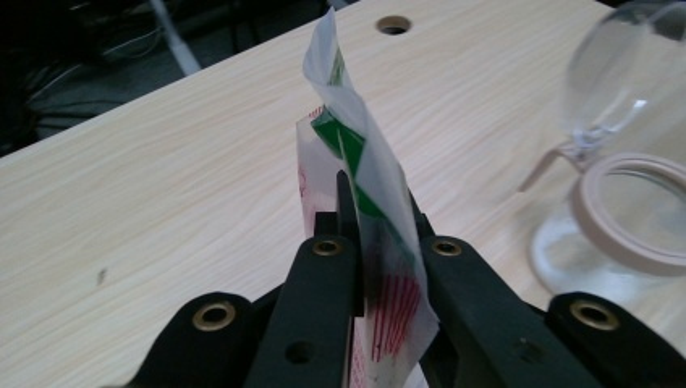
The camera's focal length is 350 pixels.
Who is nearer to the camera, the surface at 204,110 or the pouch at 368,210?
The pouch at 368,210, I think.
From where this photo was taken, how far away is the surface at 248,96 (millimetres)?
It's about 425 mm away.
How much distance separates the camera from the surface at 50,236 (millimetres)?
It's about 332 mm away.
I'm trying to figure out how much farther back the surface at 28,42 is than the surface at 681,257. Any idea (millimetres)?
Depth difference is 1169 mm.
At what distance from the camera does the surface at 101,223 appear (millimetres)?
The camera is 336 mm from the surface at 101,223.
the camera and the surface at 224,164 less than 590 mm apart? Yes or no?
Yes
